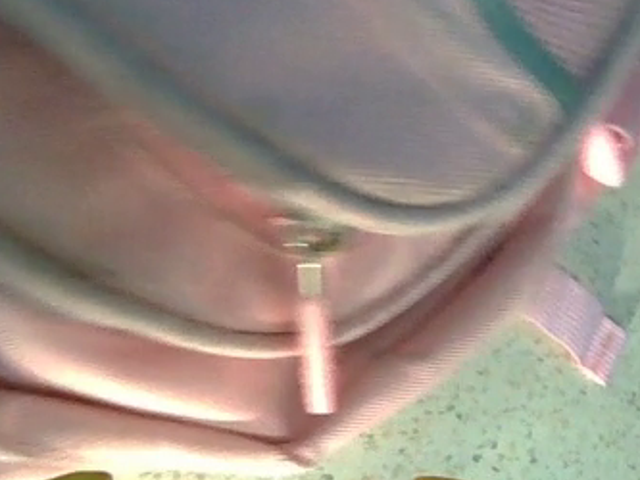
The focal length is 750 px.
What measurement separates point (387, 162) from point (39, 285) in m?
0.059

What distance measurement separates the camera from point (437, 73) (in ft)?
0.395

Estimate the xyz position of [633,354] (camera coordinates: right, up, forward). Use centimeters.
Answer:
(14.1, -5.2, 35.0)

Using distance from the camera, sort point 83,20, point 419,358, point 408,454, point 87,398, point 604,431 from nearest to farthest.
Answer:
point 83,20 → point 87,398 → point 419,358 → point 408,454 → point 604,431

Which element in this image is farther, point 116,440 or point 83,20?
point 116,440

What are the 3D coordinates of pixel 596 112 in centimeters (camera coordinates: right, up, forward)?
(5.2, 2.4, 14.5)

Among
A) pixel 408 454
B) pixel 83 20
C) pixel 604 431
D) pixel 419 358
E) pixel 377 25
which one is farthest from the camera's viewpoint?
pixel 604 431

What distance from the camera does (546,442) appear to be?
1.057 feet

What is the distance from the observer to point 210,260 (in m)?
0.131

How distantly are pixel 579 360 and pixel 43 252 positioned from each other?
0.262 meters

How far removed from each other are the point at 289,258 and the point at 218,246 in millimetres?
14

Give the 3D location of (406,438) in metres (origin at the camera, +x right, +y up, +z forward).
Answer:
(0.032, -0.074, 0.281)

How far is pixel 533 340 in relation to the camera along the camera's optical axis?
31.4 centimetres

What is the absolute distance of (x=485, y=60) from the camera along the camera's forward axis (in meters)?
0.125

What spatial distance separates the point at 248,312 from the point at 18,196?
4.6cm

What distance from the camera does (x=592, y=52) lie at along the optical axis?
5.79 inches

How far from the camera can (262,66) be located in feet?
0.343

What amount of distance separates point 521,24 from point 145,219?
73mm

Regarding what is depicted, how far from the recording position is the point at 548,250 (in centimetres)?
18.8

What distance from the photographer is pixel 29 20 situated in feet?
0.299

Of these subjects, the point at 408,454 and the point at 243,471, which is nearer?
the point at 243,471

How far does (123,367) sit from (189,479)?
0.113 metres

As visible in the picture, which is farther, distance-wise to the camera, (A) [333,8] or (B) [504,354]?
(B) [504,354]
